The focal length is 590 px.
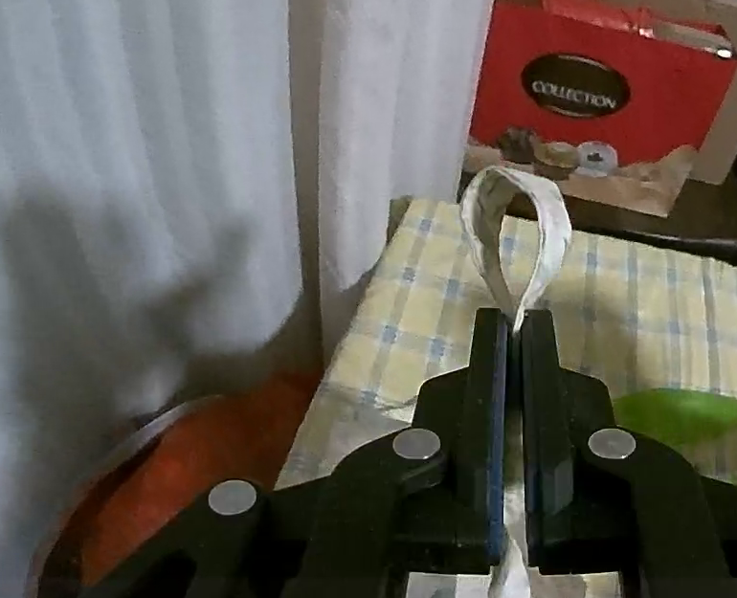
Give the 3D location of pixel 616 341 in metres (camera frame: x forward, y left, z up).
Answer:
(0.348, -0.153, -0.030)

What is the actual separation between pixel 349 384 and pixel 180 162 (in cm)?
15.5

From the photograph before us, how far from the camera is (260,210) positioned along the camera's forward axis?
355mm

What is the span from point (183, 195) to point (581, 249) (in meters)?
0.27

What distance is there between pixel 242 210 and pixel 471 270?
6.01 inches

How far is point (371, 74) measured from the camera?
0.930 ft

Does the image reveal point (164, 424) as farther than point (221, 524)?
Yes

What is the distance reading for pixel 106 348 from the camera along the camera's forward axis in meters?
0.39

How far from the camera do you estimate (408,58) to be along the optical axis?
41.3 centimetres

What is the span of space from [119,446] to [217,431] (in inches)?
3.44

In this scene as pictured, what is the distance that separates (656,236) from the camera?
658mm

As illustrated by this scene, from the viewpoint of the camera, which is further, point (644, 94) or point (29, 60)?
point (644, 94)

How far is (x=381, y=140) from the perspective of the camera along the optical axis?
323mm

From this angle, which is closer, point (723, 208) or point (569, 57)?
point (569, 57)

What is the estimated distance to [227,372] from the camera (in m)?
0.48

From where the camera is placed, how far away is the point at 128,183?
1.047 ft

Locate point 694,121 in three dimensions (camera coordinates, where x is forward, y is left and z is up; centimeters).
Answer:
(55.4, -35.6, 18.9)

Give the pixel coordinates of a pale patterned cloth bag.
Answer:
(515, 230)
